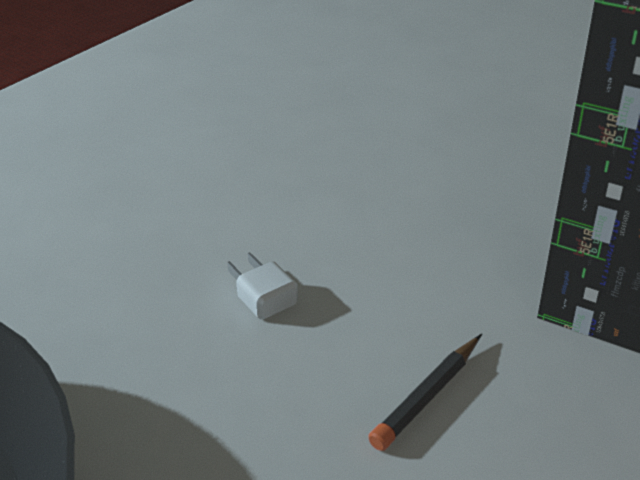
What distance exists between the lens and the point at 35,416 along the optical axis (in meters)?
0.381

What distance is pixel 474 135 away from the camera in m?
0.602

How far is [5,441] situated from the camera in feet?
1.307

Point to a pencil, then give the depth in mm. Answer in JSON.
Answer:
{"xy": [421, 396], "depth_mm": 413}

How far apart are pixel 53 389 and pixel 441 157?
302 mm

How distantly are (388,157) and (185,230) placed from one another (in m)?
0.141

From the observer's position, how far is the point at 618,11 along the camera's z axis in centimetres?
35.6

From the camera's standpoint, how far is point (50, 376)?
37.8 cm

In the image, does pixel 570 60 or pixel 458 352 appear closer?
pixel 458 352

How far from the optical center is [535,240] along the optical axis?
0.515m

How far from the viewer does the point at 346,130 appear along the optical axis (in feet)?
1.999

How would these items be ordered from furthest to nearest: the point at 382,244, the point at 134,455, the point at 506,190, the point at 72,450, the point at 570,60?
the point at 570,60, the point at 506,190, the point at 382,244, the point at 134,455, the point at 72,450

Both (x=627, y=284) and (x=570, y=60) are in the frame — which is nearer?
(x=627, y=284)

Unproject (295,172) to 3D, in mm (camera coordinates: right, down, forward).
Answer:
(-15, -42, 571)

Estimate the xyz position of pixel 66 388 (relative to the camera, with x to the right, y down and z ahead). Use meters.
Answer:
(-0.120, 0.070, 0.433)

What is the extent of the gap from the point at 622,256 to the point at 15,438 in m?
0.281

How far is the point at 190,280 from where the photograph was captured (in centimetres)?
49.2

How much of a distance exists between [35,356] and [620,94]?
0.874 feet
